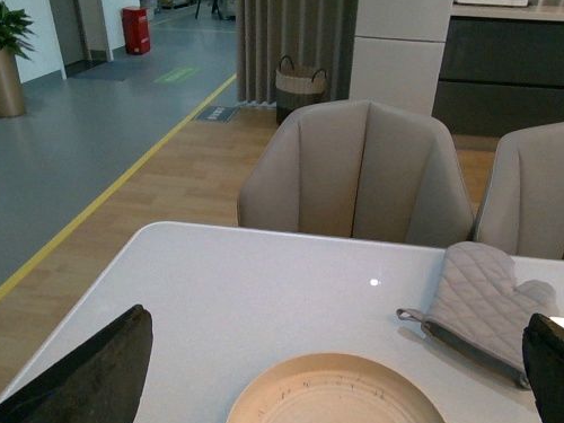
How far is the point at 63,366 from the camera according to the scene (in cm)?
7.8

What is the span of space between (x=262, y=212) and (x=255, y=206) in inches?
0.76

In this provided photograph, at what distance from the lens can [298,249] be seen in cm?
77.7

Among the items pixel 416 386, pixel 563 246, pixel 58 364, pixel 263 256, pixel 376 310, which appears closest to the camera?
pixel 58 364

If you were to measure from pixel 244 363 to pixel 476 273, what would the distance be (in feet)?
1.173

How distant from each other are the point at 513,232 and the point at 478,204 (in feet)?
0.271

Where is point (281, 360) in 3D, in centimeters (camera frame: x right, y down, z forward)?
(-0.1, 18.0, 53.7)

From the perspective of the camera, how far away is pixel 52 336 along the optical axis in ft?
1.894

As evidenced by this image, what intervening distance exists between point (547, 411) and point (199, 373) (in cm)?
48.2

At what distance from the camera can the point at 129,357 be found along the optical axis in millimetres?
87

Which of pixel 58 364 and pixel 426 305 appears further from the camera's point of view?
pixel 426 305

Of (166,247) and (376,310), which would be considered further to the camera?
(166,247)

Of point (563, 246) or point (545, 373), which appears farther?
point (563, 246)

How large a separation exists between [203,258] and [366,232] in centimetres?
36.6

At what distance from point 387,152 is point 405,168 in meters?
0.048

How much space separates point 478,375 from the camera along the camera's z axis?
510 millimetres

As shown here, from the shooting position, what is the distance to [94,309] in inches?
24.65

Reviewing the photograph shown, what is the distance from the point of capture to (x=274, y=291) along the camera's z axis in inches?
26.13

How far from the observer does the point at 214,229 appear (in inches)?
32.86

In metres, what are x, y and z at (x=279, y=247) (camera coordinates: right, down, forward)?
(-0.005, 0.063, 0.785)

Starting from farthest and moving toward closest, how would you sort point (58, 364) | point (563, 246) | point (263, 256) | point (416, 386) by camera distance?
point (563, 246), point (263, 256), point (416, 386), point (58, 364)

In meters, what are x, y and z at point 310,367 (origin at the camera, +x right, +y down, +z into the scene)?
(0.032, 0.176, 0.500)

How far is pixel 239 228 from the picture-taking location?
841 millimetres
